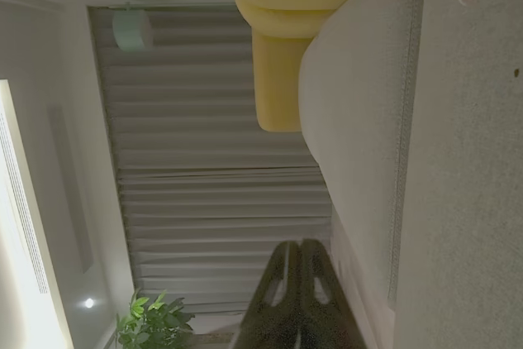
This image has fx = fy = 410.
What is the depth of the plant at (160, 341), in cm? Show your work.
Actual size ~ 62.0 cm
Edges: (117, 344), (192, 339)
Size in the image = sqrt((192 - 117)**2 + (344 - 339)**2) = 75 px
Distance from the camera = focal length * actual size / size in the image = 410 * 62.0 / 75 = 338.9 cm
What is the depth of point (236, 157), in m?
3.756
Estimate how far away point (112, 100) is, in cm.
357.3
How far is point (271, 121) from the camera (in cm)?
285.3
